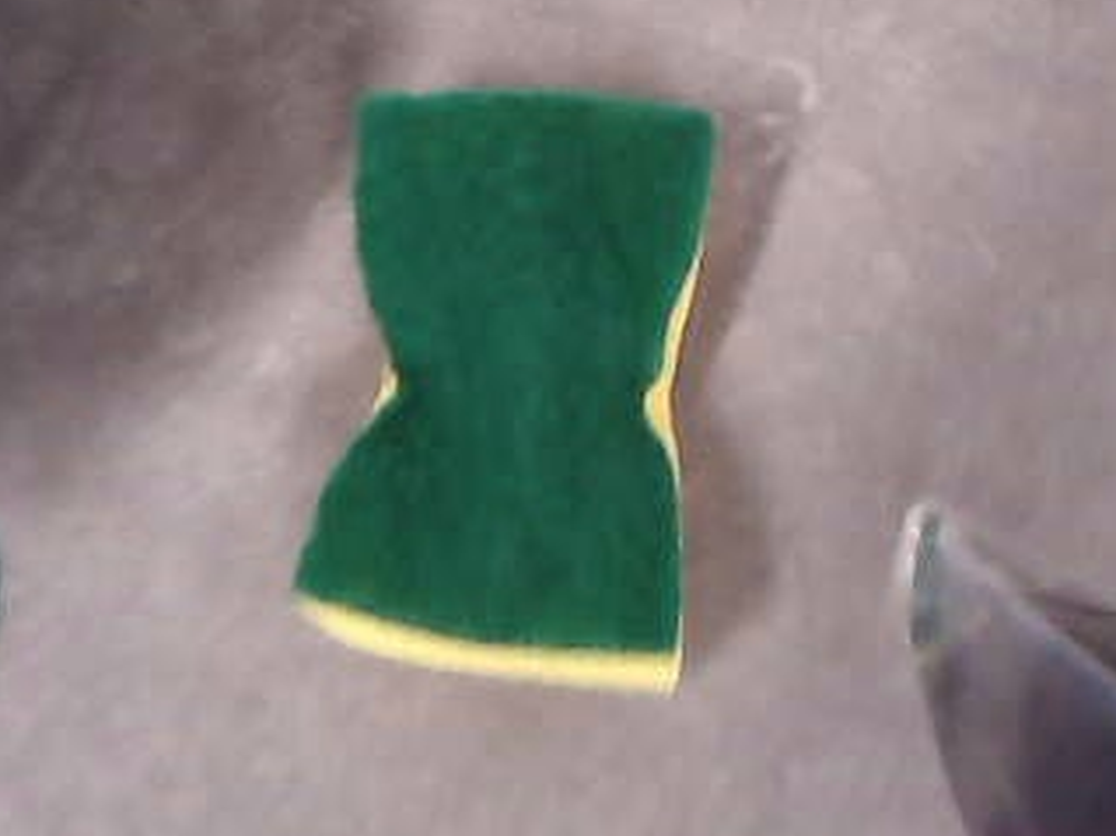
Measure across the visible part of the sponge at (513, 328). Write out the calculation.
Actual span ≈ 10.3 cm
Edges: (484, 672), (534, 93)
Span in pixels = √((534 − 484)² + (672 − 93)²) = 581 px
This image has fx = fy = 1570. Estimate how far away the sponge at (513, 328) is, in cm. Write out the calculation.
Distance = focal length × actual span ÷ span in pixels = 1570 × 10.3 ÷ 581 = 27.8 cm
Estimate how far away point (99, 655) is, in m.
0.31
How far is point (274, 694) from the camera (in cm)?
30.3
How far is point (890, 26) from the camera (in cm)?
31.8
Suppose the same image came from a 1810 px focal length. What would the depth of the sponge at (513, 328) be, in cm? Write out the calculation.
Distance = focal length × actual span ÷ span in pixels = 1810 × 10.3 ÷ 581 = 32.1 cm
